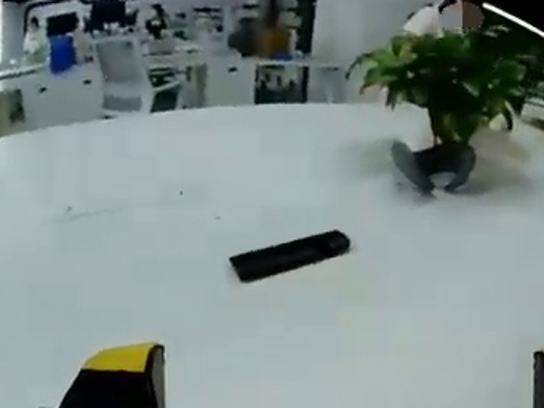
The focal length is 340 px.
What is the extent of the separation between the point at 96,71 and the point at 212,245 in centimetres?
230.6

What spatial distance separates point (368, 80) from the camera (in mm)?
606

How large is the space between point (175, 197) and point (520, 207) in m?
0.620

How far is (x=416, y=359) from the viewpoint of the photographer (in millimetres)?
265

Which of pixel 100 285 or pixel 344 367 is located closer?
pixel 344 367

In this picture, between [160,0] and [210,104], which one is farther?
[160,0]

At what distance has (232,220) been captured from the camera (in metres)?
0.480

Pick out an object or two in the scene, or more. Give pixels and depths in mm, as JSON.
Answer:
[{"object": "slim black remote control", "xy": [290, 255], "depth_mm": 398}, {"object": "leafy green plant", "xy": [452, 76], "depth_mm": 525}]

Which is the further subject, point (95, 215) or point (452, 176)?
point (452, 176)

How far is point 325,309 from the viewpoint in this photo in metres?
0.329

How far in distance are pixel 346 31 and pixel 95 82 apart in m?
2.261

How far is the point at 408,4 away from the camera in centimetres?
257.8

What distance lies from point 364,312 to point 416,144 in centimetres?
61.9

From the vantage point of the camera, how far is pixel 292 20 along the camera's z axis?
14.353ft

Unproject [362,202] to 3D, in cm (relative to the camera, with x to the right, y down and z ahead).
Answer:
(14.5, -0.2, 53.1)

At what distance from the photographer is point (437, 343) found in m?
0.277

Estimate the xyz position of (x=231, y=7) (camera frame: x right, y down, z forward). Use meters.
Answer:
(-0.729, -2.772, 4.279)

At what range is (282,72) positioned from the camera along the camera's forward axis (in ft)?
11.608
